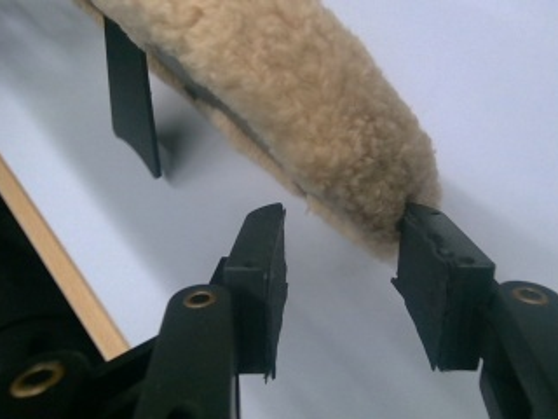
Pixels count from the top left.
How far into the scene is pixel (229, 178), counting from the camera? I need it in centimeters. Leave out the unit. 21.8
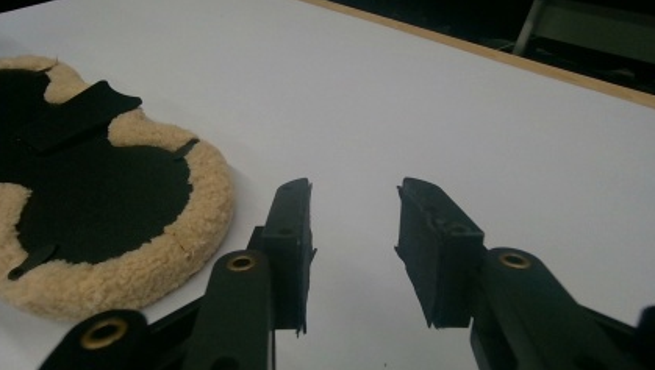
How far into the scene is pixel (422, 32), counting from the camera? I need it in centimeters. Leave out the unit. 45.1
